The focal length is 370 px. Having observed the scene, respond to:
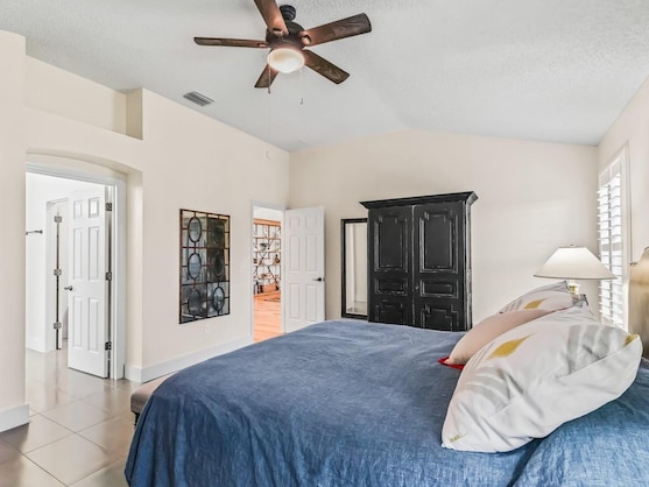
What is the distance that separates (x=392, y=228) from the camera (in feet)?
14.7

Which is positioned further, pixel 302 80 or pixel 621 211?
pixel 302 80

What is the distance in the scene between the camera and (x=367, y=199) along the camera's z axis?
542cm

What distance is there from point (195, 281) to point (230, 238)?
77cm

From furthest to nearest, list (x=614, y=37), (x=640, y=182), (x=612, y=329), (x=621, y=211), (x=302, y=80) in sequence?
1. (x=302, y=80)
2. (x=621, y=211)
3. (x=640, y=182)
4. (x=614, y=37)
5. (x=612, y=329)

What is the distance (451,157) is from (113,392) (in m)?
4.61

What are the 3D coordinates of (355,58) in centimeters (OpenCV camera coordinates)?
(25, -150, 309)

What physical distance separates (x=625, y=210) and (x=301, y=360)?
9.19 ft

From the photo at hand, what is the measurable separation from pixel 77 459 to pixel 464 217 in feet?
12.9

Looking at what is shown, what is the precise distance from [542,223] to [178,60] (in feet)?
13.4

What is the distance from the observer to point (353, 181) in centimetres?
554

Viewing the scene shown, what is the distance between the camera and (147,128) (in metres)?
3.84

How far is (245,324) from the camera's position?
511 centimetres

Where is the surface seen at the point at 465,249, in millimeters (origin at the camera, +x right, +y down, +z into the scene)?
(1509, 74, 4041)

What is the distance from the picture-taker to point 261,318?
749 centimetres

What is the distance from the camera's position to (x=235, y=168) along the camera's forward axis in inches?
197

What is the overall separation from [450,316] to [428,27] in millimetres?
2837

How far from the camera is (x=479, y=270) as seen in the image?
4.63 meters

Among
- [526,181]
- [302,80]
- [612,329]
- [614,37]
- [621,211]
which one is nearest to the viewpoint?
[612,329]

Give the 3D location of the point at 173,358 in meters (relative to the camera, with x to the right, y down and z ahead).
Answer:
(-1.67, 1.27, 4.04)

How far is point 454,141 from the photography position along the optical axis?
4.82 meters

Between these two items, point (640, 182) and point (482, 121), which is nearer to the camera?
point (640, 182)

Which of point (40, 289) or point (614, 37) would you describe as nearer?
point (614, 37)
